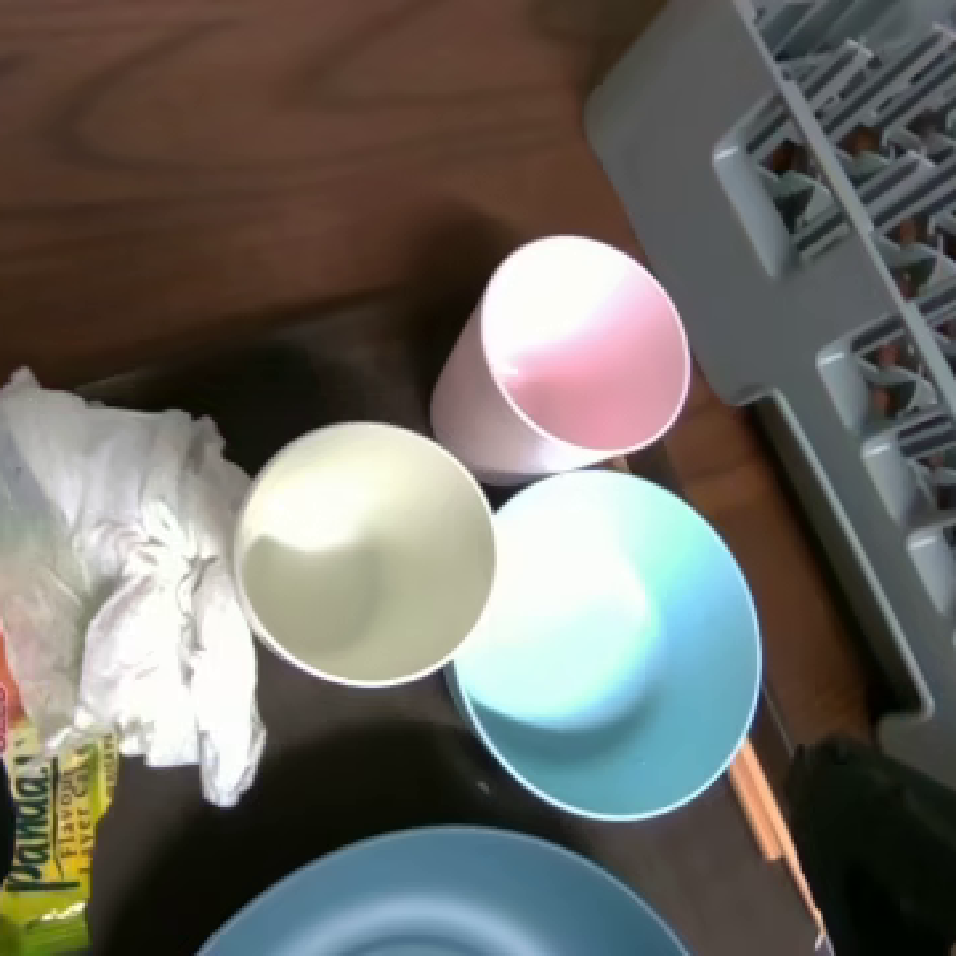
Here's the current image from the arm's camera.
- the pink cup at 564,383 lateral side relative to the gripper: Right
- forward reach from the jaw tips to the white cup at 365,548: 0.17 m
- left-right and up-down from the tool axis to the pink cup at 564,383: Right: 0.06 m / down: 0.04 m
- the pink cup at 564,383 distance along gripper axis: 0.24 m
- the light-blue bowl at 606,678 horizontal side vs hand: Right
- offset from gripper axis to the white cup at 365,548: Left: 0.01 m / down: 0.07 m
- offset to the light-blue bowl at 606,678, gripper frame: Right: 0.08 m / down: 0.15 m / forward: 0.20 m
